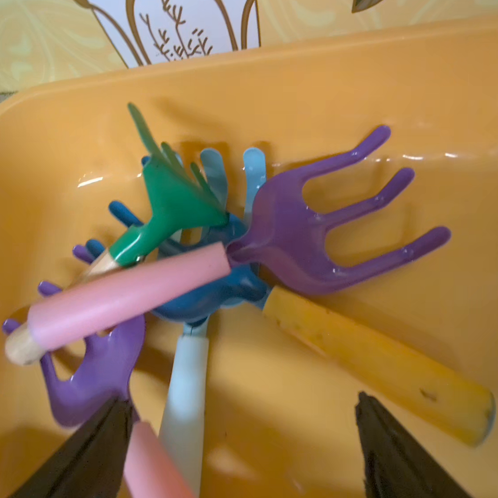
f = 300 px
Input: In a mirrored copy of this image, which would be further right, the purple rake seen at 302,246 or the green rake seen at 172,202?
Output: the green rake
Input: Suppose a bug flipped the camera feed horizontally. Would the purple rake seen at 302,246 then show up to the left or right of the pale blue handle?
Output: left
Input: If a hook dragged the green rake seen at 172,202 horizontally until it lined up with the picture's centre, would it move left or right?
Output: right
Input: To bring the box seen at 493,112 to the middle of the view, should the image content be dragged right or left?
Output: left
